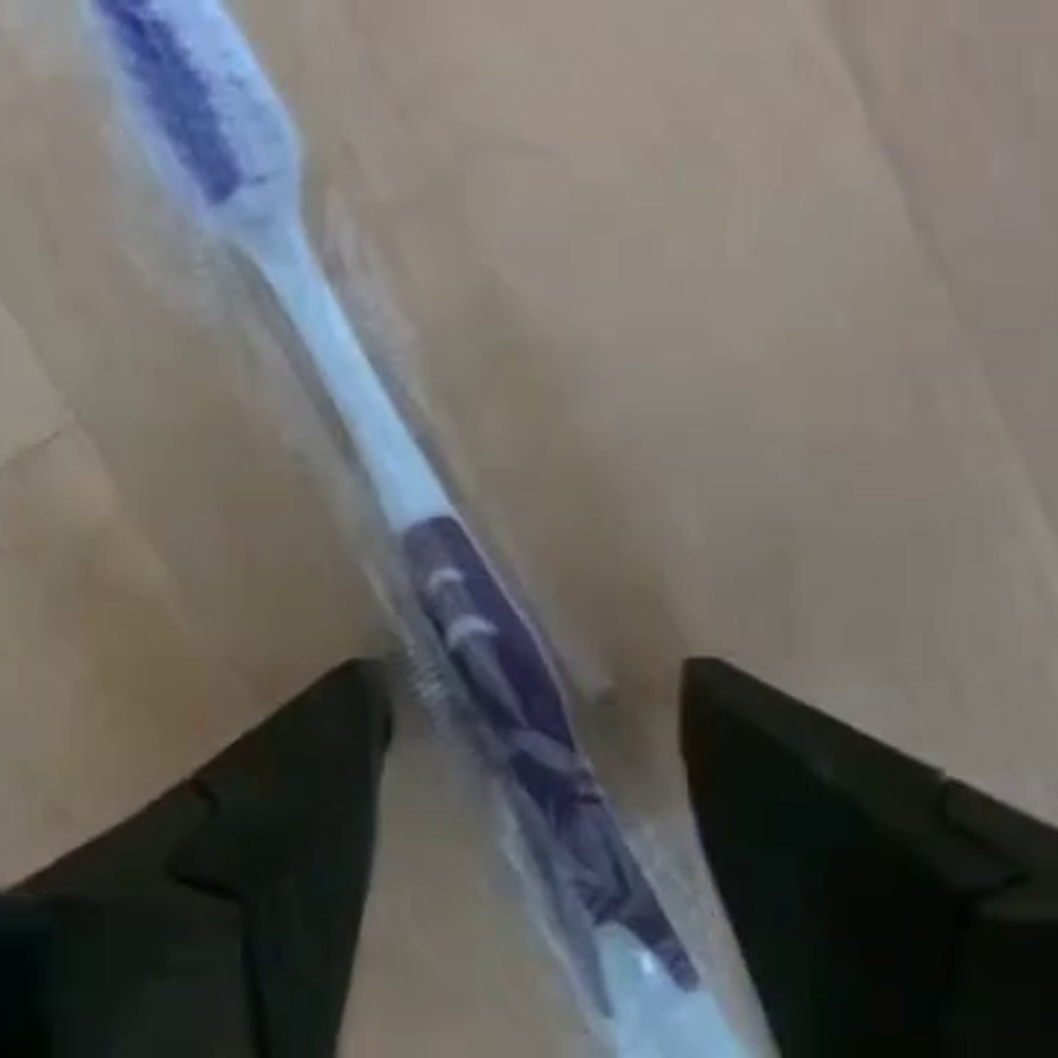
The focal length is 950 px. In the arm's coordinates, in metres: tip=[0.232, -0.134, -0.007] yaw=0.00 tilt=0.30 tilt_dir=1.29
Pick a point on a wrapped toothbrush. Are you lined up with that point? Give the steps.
Wrapped toothbrush: pixel (430, 603)
Spot straight below the gripper: (525, 692)
Offset right in the image ≈ -0.011 m
Offset up in the image ≈ 0.011 m
Image right, in the arm's axes = (cos(yaw), sin(yaw)) = (cos(0.00), sin(0.00)) = (1.000, 0.000)
Image up, in the arm's axes = (-sin(yaw), cos(yaw)) = (0.000, 1.000)
Move = offset right * image right + offset up * image up = -0.011 * (1.000, 0.000) + 0.011 * (0.000, 1.000) = (-0.011, 0.011) m
Target = tip + move = (0.232, -0.134) + (-0.011, 0.011) = (0.221, -0.123) m
Length of the move = sqrt((-0.011)^2 + 0.011^2) = 0.016 m
Lined up (within 0.02 m)? 0.016 < 0.02, so yes
